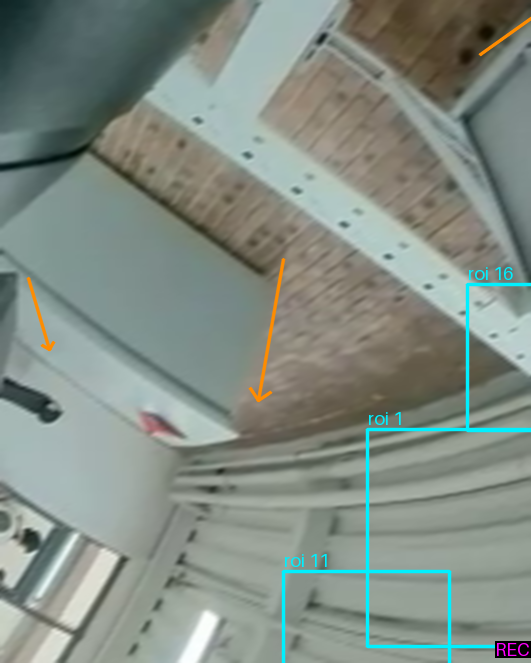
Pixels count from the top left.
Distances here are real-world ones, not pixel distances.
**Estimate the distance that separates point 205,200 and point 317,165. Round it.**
Straight line: 1.0 m.

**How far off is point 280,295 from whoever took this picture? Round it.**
Point 280,295 sits about 1.6 m away.

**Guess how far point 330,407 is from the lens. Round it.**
Looks like 2.3 m.

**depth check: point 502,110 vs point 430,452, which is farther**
Looks like point 430,452.

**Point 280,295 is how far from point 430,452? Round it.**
About 1.0 m, straight-line.

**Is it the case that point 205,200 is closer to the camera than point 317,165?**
No

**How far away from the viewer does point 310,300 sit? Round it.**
1.6 m from the camera.

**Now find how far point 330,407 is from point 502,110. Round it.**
That's roughly 1.8 m.

